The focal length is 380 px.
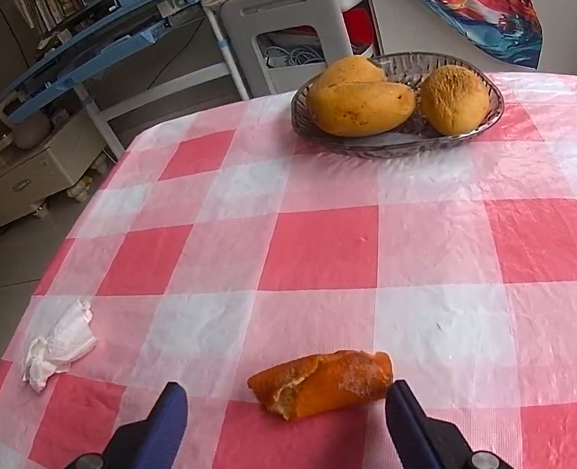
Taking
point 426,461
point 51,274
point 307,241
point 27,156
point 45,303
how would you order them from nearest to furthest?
point 426,461 < point 307,241 < point 45,303 < point 51,274 < point 27,156

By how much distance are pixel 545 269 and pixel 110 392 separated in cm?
20.9

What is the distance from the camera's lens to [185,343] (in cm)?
16.4

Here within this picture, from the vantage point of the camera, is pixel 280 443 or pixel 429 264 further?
pixel 429 264

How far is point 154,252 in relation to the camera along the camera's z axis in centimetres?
22.0

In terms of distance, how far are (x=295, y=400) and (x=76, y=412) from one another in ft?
0.391

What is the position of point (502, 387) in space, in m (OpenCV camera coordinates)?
(0.076, 0.051, 0.109)

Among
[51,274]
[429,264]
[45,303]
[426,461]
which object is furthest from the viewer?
[51,274]

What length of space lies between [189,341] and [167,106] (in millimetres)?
1470

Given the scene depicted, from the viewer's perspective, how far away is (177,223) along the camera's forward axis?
0.770 feet

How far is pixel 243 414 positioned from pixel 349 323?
56mm

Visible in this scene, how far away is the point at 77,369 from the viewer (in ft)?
0.561

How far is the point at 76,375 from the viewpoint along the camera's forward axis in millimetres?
168

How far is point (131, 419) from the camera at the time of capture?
0.141 meters

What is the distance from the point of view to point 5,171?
4.056 feet

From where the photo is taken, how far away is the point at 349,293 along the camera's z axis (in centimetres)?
15.9

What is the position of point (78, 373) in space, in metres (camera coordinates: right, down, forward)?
(-0.113, 0.071, 0.169)

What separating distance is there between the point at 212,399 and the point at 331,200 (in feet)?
0.396

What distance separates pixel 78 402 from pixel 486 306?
19.6 cm

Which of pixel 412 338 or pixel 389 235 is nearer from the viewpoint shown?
pixel 412 338

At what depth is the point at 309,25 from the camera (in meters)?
0.894

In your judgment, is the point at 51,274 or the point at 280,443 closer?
the point at 280,443

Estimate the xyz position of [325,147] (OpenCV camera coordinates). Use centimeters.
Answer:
(2.4, -5.7, 23.9)
